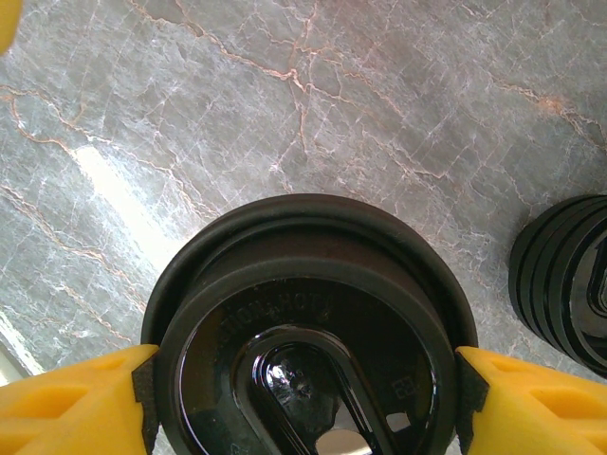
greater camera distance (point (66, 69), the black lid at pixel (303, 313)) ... point (66, 69)
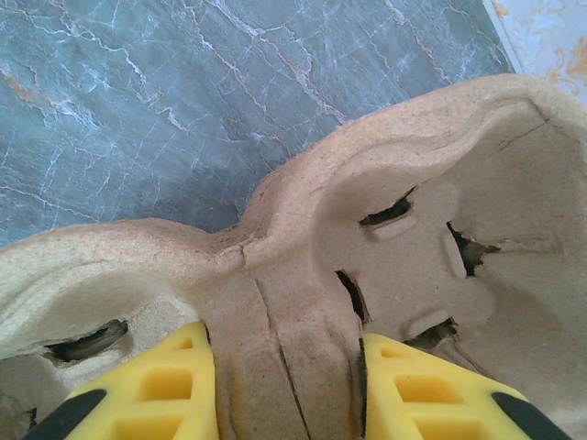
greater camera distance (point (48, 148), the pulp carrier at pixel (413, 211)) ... point (48, 148)
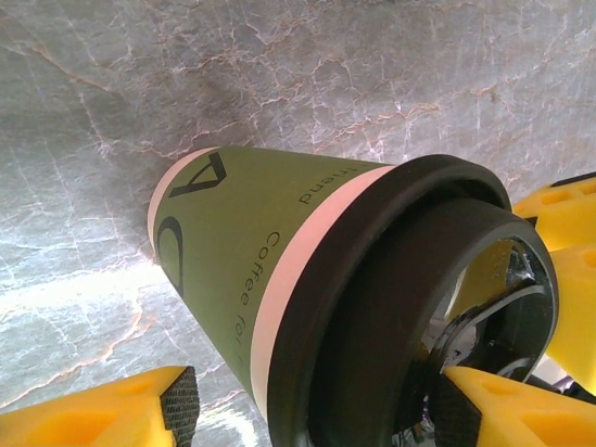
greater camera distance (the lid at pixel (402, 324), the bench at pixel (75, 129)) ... bench
